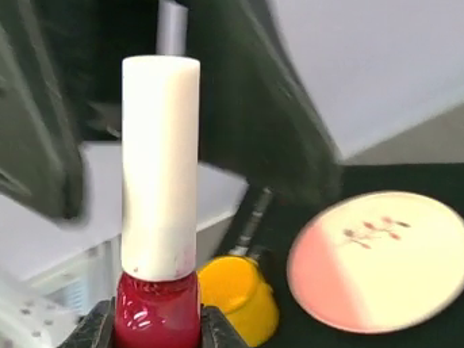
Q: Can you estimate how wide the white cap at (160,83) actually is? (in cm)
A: 1.5 centimetres
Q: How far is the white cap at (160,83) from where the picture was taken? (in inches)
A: 4.0 inches
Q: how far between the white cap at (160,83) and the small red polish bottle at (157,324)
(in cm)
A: 5.0 centimetres
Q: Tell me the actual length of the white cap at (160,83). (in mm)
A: 46 millimetres
